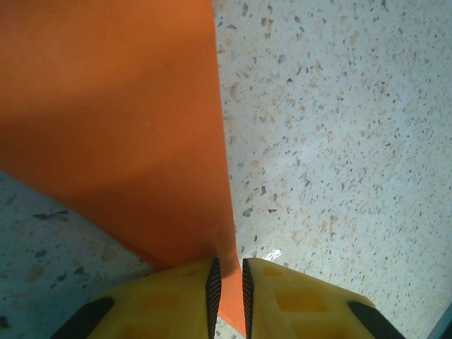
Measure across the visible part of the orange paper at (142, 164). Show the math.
True size ≈ 5.5 cm
Opposite edges: (11, 174), (225, 159)
Size in pixels = √((225 − 11)² + (174 − 159)²) = 215 px
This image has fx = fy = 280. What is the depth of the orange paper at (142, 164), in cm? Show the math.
Depth = focal length × true size / size in pixels = 280 × 5.5 / 215 = 7.2 cm
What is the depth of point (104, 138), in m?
0.067
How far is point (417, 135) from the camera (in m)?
0.166
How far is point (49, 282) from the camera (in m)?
0.066
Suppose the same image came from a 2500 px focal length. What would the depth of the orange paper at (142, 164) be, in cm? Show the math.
Depth = focal length × true size / size in pixels = 2500 × 5.5 / 215 = 64.0 cm
